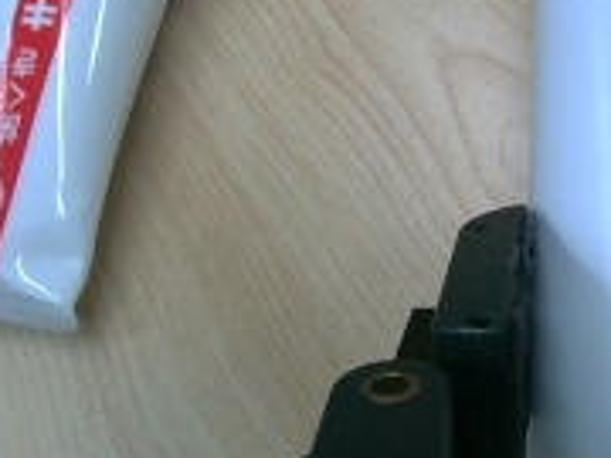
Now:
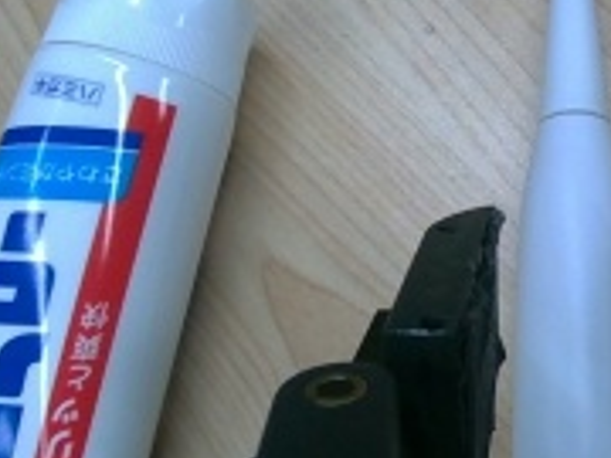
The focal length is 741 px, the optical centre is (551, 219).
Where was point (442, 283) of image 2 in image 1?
on the gripper
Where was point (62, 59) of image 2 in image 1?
out of view
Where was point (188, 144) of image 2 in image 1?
out of view
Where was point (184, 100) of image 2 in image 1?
out of view
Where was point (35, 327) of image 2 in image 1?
out of view
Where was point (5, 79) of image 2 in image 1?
out of view
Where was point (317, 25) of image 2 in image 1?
out of view
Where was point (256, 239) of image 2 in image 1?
out of view
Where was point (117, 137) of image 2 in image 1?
out of view
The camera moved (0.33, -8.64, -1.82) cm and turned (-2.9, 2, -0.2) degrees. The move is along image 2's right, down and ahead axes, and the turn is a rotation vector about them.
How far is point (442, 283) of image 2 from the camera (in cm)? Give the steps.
In image 1: it moves with the camera, so can't triangulate
Estimated depth ≈ 8.0 cm
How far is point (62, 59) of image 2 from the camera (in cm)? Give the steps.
In image 1: out of view, so can't triangulate
Estimated depth ≈ 14.0 cm
